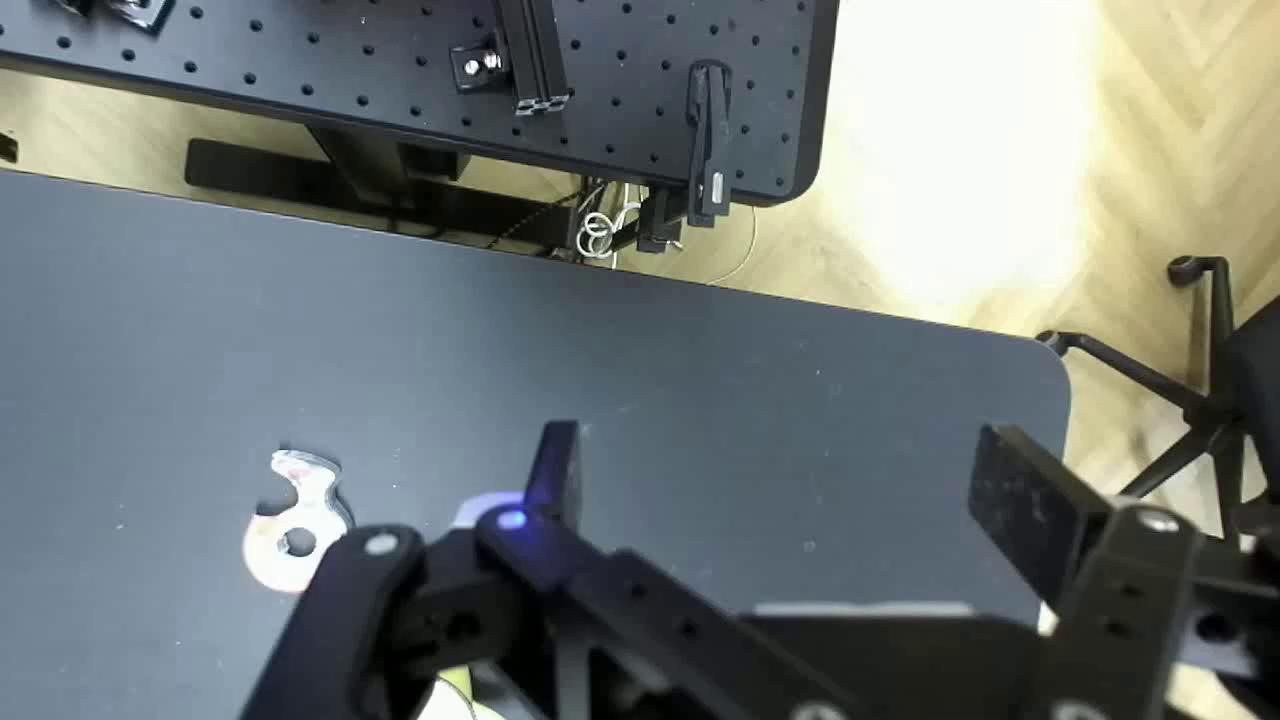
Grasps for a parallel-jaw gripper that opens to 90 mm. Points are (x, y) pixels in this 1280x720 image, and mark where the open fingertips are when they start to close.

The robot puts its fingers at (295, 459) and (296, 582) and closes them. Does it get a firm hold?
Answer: No

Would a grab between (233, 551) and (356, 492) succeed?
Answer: Yes

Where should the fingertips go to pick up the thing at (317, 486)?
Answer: [[238, 501], [361, 531]]

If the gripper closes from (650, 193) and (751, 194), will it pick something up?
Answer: Yes

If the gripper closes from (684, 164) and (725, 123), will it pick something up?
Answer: No

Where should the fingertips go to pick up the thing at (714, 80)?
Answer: [[676, 139], [733, 148]]

